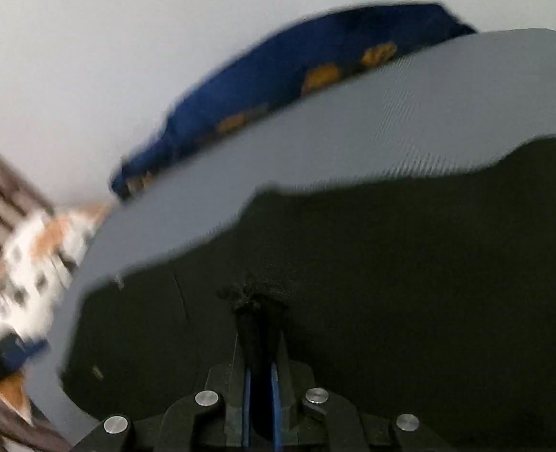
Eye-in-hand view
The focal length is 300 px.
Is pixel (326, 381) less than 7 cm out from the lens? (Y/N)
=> N
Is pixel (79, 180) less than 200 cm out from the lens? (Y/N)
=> Y
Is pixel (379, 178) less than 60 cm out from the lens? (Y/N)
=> Y
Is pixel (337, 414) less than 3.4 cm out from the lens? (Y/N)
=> N
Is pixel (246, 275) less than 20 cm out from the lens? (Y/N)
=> N
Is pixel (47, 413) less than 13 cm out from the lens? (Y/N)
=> N
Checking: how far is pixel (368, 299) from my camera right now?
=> 16.7 cm
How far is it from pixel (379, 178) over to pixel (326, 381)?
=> 18.6 cm
